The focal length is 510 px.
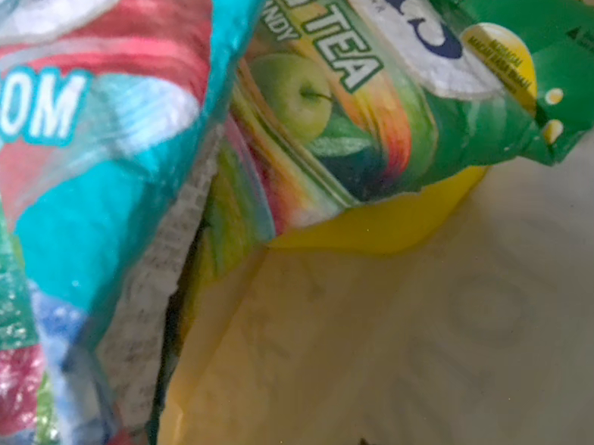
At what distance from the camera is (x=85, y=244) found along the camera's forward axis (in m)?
0.070

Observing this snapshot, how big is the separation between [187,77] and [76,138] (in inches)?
0.74

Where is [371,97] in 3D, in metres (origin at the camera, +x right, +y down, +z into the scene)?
(0.017, -0.029, 0.127)

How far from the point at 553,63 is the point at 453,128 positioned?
0.036 m

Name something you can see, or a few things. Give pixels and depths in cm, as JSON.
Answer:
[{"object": "green candy packet", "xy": [423, 51], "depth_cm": 13.5}, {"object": "teal-red candy packet", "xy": [44, 176], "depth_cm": 7.2}]

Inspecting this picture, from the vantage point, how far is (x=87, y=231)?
0.230 ft

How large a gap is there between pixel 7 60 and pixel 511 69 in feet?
0.422

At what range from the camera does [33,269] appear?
6.9 cm

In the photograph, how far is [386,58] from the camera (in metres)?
0.132

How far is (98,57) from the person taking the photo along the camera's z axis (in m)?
0.075

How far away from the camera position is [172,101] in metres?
0.074

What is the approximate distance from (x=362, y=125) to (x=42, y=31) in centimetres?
7.4

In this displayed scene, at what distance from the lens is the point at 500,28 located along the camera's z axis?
14.8 centimetres

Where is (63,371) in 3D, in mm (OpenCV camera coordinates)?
(-33, 20, 69)

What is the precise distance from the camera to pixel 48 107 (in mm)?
74
